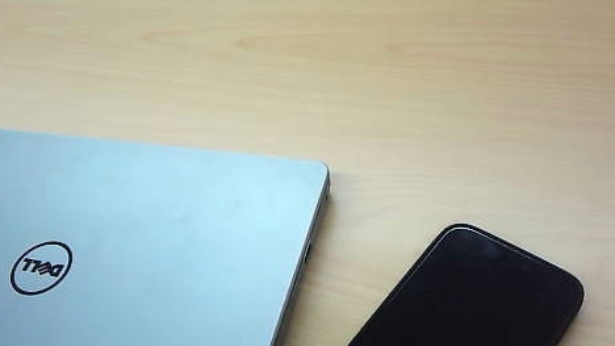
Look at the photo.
> Which side of the photo is the round logo on, left or right?
left
> Nudging the round logo so it sits further from the image's vertical centre line means moving it which way, left or right?
left
